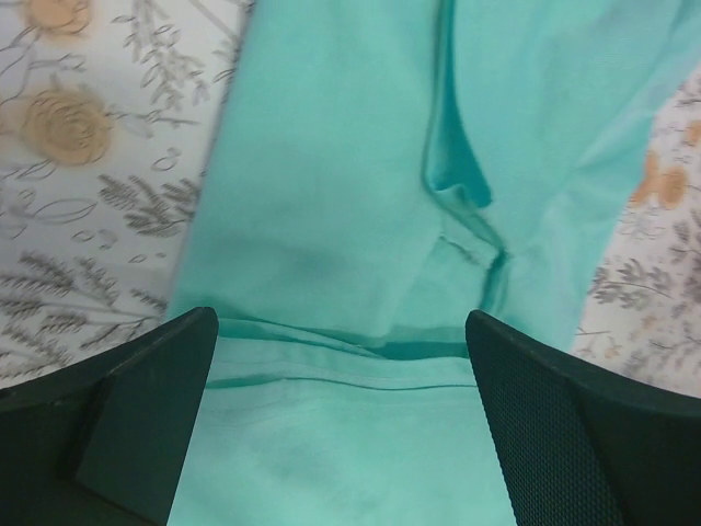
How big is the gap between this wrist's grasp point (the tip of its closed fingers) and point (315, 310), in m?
0.055

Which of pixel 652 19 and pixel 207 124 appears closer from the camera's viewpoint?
pixel 207 124

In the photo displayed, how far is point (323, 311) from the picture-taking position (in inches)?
8.06

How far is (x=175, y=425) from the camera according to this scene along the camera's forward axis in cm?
11.6

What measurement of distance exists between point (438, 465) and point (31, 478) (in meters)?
0.245

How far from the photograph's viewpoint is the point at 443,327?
241 mm

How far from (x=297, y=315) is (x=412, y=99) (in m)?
0.116

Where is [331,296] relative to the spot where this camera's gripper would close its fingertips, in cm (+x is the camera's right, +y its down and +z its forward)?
(-0.4, -0.4, 5.5)

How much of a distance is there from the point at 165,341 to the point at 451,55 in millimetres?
176

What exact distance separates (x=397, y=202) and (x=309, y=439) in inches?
5.00

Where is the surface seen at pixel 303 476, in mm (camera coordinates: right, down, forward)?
(-19, 106, 216)

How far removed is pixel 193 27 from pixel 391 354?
0.574 ft

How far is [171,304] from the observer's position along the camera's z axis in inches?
7.29

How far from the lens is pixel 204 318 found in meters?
0.138

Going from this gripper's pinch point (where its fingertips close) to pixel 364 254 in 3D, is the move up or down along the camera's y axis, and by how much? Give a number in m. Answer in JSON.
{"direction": "up", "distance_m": 0.024}

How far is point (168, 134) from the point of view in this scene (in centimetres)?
16.9

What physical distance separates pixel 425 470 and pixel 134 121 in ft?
0.792

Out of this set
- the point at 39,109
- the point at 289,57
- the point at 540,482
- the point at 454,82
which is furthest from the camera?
the point at 454,82

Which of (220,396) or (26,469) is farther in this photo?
(220,396)

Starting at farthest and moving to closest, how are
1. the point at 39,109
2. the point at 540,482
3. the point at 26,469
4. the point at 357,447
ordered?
1. the point at 357,447
2. the point at 39,109
3. the point at 540,482
4. the point at 26,469

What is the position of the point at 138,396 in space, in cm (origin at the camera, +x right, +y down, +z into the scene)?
(-4.5, 2.9, 9.5)

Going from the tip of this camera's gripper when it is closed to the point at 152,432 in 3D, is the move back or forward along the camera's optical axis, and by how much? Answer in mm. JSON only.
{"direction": "back", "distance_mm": 47}

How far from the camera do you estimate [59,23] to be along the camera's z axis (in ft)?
0.485

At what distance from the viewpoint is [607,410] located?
69 mm

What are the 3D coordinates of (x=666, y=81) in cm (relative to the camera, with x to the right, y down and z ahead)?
(19.9, -11.4, 26.1)

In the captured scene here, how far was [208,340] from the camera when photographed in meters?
0.143

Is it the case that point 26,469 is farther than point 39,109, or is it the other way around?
point 39,109
